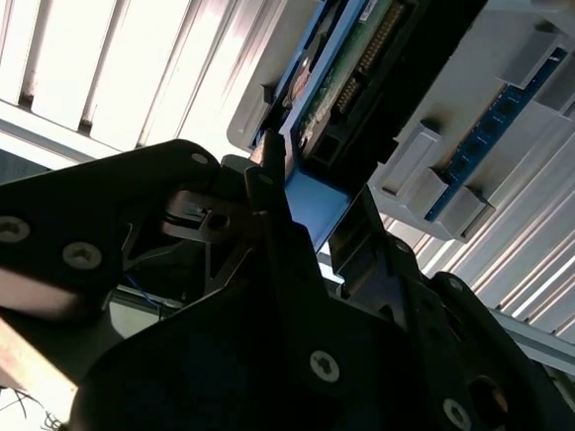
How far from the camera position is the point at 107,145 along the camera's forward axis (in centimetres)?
27.3

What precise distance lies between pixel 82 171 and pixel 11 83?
224 mm

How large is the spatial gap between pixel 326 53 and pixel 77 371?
13.3 centimetres

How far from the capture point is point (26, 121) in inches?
10.19

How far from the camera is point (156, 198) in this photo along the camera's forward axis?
0.091m

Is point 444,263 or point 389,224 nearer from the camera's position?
point 389,224

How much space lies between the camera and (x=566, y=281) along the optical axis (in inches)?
14.42

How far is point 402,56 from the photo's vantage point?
0.106 m

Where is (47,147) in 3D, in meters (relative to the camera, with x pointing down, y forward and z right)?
(-0.048, 0.271, -0.169)

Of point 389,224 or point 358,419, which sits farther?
point 389,224

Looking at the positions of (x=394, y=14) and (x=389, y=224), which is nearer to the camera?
(x=394, y=14)

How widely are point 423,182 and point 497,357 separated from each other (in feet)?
0.697

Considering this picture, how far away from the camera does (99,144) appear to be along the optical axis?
0.271 metres

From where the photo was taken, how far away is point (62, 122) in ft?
0.857

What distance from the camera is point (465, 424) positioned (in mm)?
65

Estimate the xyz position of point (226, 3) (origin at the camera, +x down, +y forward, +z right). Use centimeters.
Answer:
(-12.8, 23.1, -3.7)

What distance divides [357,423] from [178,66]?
9.45 inches

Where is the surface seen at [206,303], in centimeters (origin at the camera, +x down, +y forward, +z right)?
(1.7, 7.4, -1.5)

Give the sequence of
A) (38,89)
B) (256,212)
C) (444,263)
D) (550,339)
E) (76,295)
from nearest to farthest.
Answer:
(76,295), (256,212), (38,89), (444,263), (550,339)

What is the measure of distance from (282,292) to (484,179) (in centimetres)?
27.5

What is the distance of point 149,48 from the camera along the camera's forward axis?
24.1cm

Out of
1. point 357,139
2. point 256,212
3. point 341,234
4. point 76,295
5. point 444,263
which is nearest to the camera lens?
point 76,295

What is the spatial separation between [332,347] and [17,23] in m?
0.271
